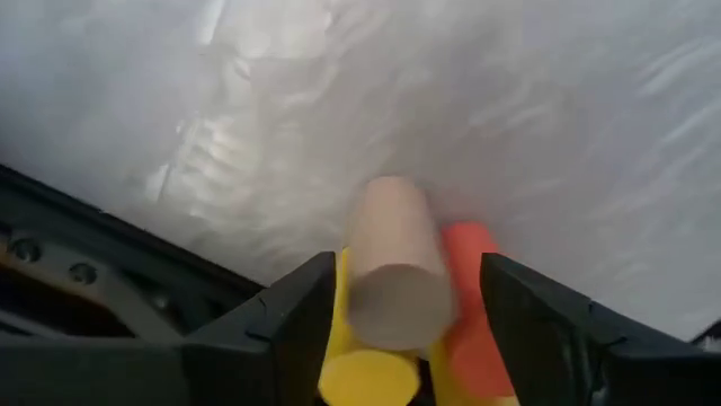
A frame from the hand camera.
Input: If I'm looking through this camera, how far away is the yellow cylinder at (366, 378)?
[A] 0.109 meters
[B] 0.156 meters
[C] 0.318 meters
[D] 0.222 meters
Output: A
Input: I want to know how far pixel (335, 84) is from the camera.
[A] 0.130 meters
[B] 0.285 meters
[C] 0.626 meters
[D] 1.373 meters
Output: A
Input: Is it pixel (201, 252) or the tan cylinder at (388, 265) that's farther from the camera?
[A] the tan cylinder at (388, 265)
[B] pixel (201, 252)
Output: B
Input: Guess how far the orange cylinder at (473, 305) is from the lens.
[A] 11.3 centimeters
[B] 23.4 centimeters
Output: A
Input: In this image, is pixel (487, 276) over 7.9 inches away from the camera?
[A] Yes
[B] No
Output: B
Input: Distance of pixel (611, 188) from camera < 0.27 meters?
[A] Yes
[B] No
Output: A
